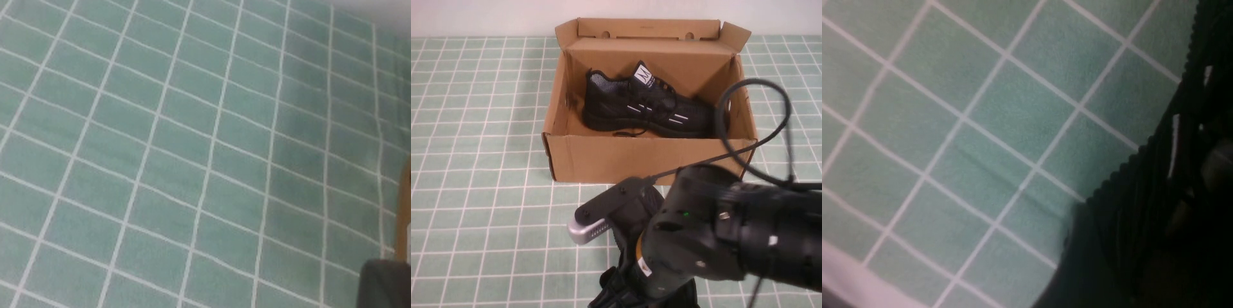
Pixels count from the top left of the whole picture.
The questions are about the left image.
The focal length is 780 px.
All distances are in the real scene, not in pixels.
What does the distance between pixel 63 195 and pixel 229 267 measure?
12.0 cm

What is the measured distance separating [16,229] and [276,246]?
0.184 m

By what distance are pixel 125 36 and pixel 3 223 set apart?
23.9cm

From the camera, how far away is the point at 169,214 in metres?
0.533

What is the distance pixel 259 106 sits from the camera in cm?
65.7

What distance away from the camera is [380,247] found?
0.590m

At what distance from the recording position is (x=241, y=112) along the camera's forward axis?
2.107 ft

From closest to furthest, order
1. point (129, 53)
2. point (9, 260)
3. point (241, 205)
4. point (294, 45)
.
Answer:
1. point (9, 260)
2. point (241, 205)
3. point (129, 53)
4. point (294, 45)

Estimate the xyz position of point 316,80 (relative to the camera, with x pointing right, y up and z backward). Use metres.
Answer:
(0.099, 0.066, -0.716)

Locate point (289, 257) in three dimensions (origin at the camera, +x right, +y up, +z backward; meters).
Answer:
(0.057, -0.071, -0.548)

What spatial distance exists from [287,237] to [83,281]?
0.163m

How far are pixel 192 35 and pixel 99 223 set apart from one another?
0.250m

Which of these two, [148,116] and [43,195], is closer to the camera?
[43,195]

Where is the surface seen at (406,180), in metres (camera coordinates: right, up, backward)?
(0.158, -0.021, -0.640)

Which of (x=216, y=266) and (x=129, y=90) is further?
(x=129, y=90)

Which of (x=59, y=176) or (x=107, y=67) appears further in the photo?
(x=107, y=67)

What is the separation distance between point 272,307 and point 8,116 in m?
0.222

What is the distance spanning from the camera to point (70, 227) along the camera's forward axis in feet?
1.612

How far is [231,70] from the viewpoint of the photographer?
0.679m

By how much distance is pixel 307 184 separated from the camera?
61.0 cm

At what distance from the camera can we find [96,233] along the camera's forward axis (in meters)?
0.496

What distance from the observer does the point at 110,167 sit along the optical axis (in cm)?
54.1

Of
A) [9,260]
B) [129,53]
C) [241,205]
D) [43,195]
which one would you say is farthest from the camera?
[129,53]
